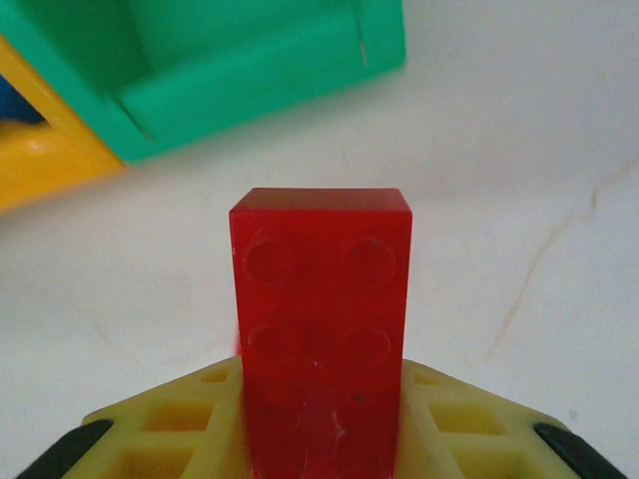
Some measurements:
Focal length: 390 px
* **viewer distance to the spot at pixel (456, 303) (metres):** 0.180
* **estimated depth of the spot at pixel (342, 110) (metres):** 0.180
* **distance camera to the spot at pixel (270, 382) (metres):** 0.075
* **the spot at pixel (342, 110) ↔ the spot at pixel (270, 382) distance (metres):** 0.138
